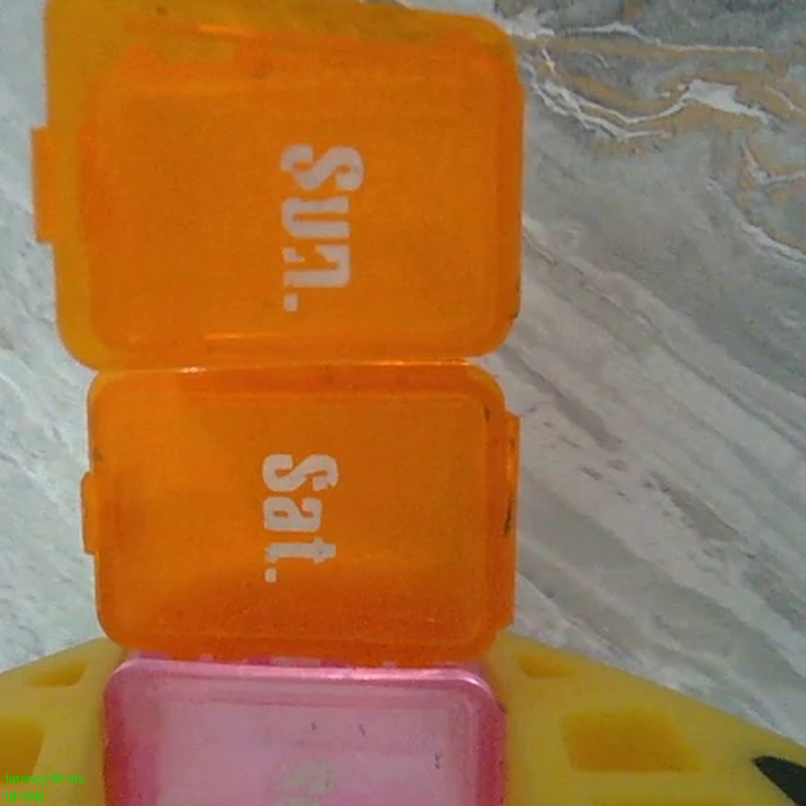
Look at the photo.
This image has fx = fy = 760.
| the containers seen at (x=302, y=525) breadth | 27 millimetres |
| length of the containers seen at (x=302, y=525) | 40 millimetres |
